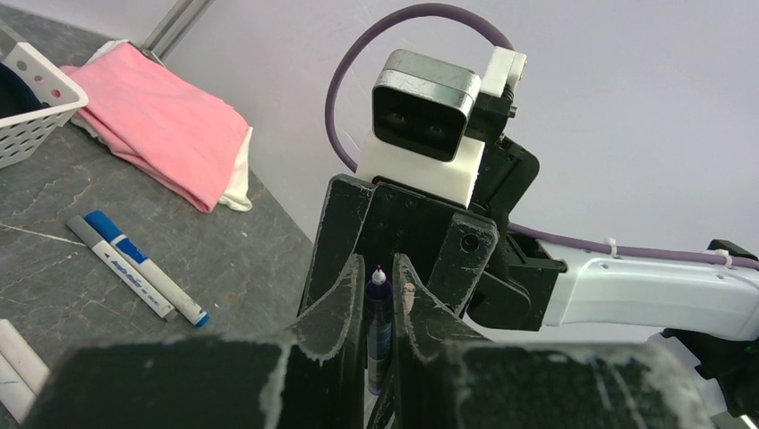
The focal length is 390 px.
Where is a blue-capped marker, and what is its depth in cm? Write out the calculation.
Position in the image: (98, 221)
Edges: (90, 213), (205, 324)
Size in the image = sqrt((205 - 90)**2 + (324 - 213)**2) = 160 px
True size ~ 14.3 cm
Depth = focal length * true size / size in the image = 390 * 14.3 / 160 = 34.9 cm
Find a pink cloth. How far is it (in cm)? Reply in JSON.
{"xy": [169, 129], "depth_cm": 49.1}
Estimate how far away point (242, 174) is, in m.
0.576
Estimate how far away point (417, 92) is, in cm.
15.8
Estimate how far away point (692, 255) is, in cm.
31.7
